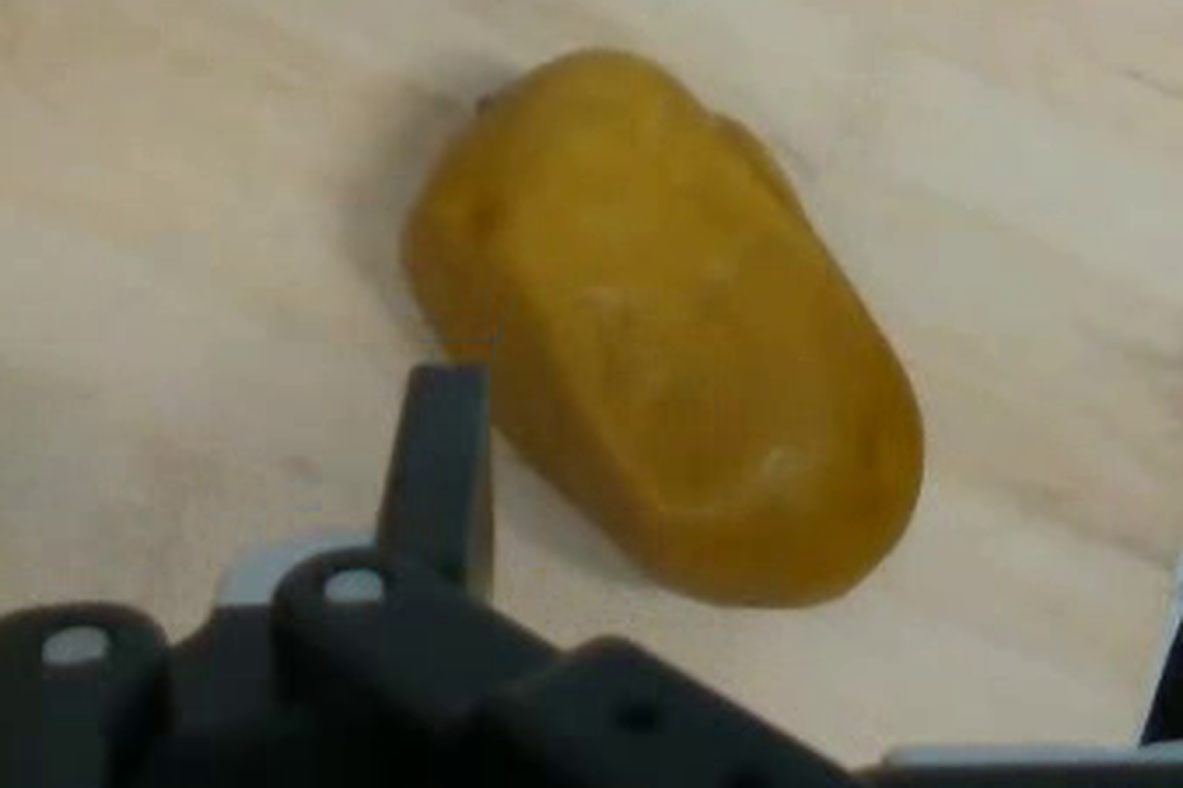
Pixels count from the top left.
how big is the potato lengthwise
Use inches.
3.5
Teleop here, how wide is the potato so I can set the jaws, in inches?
2.2
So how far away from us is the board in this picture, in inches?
13.5
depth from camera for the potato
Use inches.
12.0
